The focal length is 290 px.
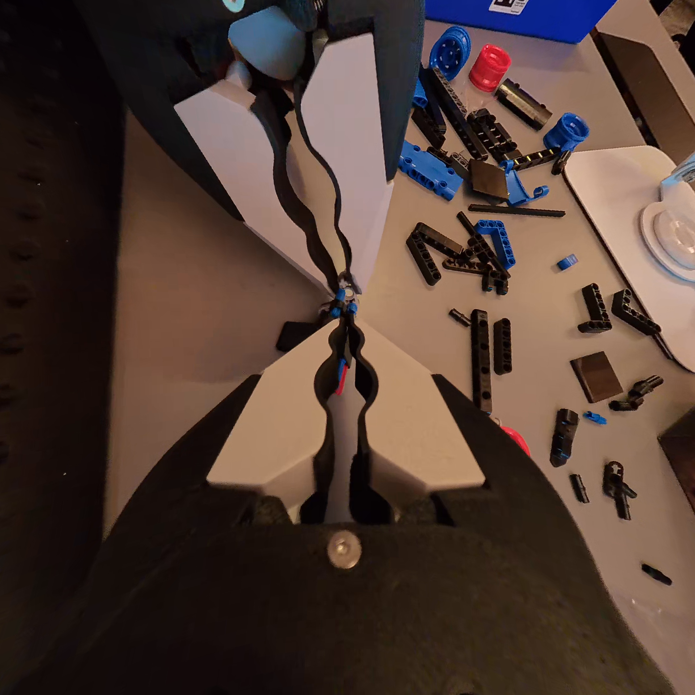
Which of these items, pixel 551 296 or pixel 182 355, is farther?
pixel 551 296

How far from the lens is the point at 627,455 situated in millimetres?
200

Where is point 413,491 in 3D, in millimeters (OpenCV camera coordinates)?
(15, 33, 66)

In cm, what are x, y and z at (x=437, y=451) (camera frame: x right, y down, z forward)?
(2.2, 2.5, 7.1)

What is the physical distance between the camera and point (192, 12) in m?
0.074

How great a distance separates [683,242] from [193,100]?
397mm

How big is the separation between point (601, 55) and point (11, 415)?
0.662 m

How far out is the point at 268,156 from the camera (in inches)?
4.02

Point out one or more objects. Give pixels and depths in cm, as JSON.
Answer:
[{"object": "red hub", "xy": [489, 67], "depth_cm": 26.7}, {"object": "blue wheel", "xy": [449, 48], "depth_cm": 25.5}, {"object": "blue panel", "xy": [428, 171], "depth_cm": 22.4}, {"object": "grey connector", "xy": [349, 292], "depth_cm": 15.7}]

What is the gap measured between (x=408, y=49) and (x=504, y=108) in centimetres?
28.4

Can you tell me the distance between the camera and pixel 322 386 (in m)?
0.097

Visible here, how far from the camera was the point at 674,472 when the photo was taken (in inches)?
8.06

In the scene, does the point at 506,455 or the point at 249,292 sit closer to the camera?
the point at 506,455

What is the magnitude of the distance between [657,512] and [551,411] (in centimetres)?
9.4

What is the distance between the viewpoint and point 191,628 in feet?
0.134

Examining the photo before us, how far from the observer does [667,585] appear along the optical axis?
0.588ft

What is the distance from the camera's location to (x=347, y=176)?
0.352 ft

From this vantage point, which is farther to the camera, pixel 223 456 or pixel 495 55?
pixel 495 55
